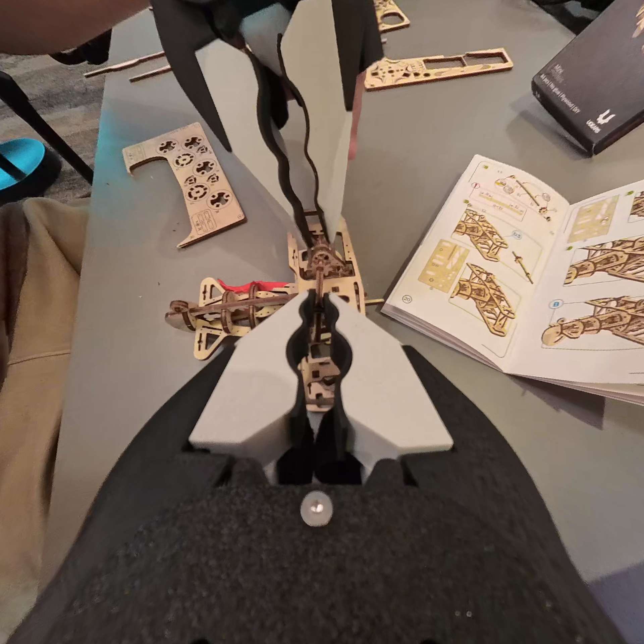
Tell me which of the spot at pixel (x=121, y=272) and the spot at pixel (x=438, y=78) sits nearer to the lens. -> The spot at pixel (x=121, y=272) is nearer the lens.
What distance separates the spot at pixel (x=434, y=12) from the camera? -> 36.8 cm or so.
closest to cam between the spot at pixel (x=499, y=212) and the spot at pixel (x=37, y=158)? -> The spot at pixel (x=499, y=212), I think.
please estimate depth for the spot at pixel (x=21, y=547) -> Roughly 18.4 cm.
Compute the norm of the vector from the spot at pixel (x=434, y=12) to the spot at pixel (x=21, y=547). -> Roughly 70.2 cm.
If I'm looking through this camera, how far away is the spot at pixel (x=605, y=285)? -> Depth: 16.3 cm.
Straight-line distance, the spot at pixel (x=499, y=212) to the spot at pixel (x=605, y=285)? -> About 8.5 cm apart.
